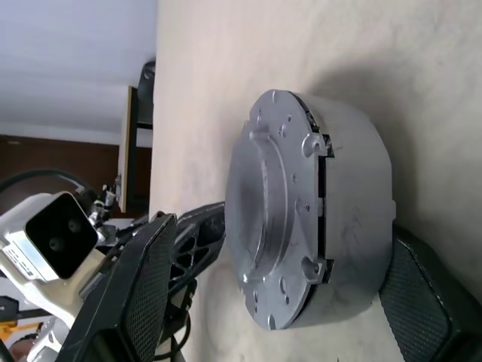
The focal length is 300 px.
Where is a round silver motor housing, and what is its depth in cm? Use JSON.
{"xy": [310, 207], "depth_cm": 7.5}
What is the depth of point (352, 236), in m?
0.07
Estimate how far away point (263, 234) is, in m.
0.10
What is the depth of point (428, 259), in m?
0.07
